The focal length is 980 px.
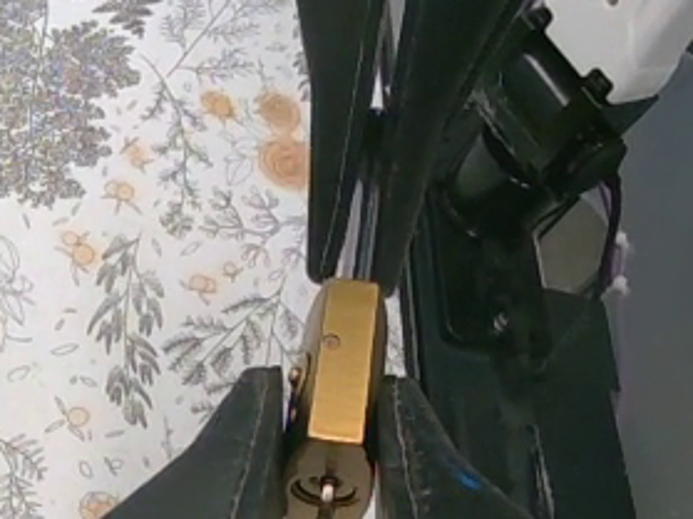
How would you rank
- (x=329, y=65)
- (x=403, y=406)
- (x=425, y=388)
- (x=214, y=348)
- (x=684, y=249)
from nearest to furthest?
(x=403, y=406) < (x=329, y=65) < (x=214, y=348) < (x=425, y=388) < (x=684, y=249)

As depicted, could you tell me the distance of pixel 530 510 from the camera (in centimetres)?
50.7

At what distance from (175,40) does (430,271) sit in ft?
0.692

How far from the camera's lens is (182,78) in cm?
58.3

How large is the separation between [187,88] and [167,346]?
177 mm

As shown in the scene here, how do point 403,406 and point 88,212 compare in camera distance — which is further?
point 88,212

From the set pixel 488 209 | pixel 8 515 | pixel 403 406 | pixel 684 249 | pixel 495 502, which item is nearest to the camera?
pixel 495 502

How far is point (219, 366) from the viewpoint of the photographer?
48.3 cm

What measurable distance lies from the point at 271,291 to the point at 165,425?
0.100 m

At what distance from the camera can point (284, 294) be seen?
522 millimetres

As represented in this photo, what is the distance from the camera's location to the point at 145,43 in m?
0.587

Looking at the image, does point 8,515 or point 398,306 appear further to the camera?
point 398,306

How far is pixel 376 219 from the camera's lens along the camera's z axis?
0.164 meters

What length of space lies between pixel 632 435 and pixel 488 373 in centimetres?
9.5

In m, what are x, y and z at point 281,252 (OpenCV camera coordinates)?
(-0.035, -0.004, 0.538)

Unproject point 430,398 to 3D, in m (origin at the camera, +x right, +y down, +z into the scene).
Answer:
(0.045, 0.075, 0.523)

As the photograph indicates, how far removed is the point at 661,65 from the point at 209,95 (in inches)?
10.17

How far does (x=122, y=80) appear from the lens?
22.21 inches

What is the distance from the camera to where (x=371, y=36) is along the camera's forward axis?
147mm

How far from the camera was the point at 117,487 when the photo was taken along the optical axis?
43.0 cm

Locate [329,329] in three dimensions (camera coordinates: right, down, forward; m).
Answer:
(-0.002, 0.009, 0.132)

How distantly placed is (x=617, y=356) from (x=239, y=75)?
28.8 cm

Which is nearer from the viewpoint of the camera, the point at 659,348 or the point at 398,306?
the point at 398,306
